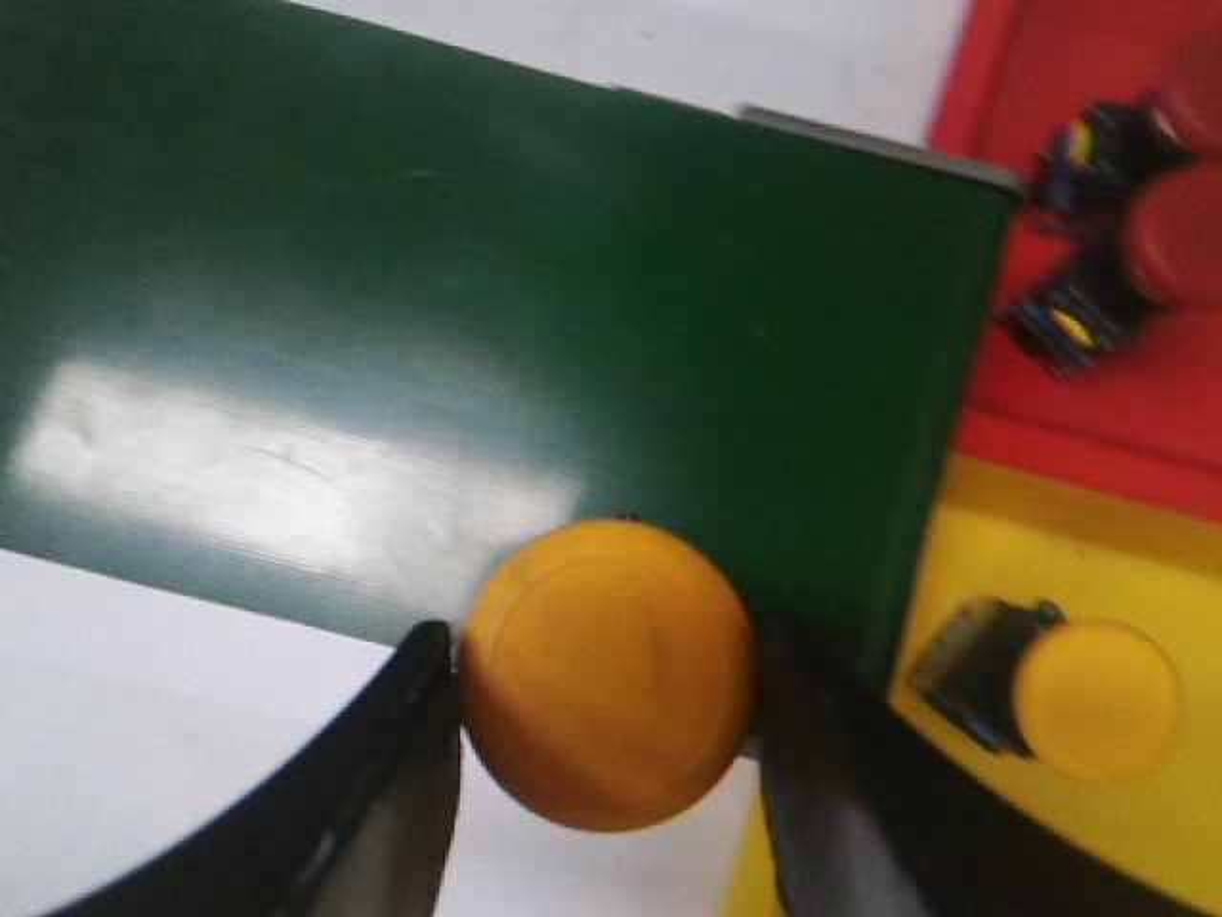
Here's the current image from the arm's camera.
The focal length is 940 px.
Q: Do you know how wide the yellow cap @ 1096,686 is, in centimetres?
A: approximately 3.7 centimetres
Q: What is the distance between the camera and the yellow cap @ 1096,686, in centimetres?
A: approximately 21.8 centimetres
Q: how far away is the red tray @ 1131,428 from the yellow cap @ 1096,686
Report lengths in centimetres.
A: approximately 11.4 centimetres
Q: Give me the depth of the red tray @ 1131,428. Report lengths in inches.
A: approximately 11.8 inches
